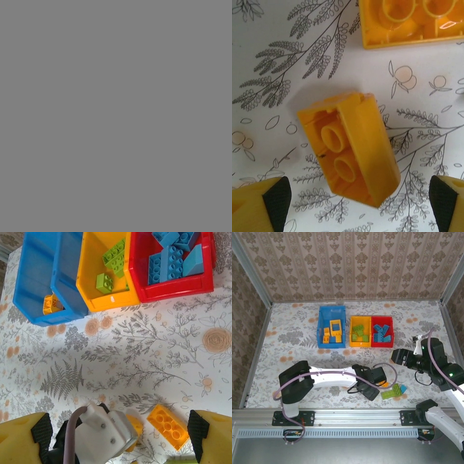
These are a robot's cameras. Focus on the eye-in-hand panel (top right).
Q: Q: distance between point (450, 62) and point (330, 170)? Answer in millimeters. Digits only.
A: 85
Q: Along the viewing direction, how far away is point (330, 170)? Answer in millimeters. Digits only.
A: 97
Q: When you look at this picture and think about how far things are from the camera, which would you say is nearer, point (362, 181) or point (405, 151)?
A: point (362, 181)
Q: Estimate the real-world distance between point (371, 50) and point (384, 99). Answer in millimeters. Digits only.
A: 27
